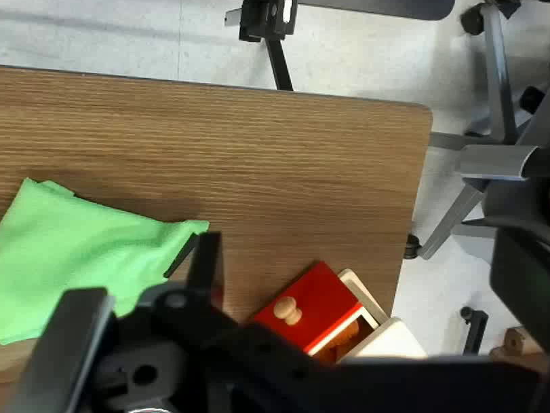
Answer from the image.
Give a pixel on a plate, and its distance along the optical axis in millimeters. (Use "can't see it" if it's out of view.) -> can't see it
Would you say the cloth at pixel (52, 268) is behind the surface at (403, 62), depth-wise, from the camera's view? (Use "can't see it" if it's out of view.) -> No
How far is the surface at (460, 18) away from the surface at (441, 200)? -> 453 millimetres
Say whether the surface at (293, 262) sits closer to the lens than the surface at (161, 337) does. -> No
